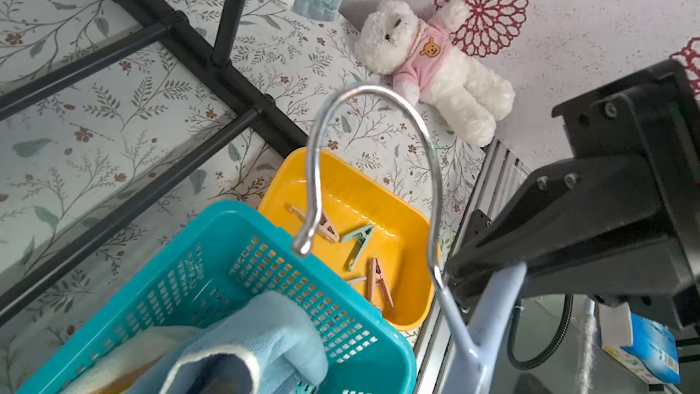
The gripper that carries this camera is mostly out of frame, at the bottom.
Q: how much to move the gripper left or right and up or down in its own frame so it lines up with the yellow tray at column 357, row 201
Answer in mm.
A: left: 34, down: 169
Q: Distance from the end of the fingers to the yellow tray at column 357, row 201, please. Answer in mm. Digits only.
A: 435
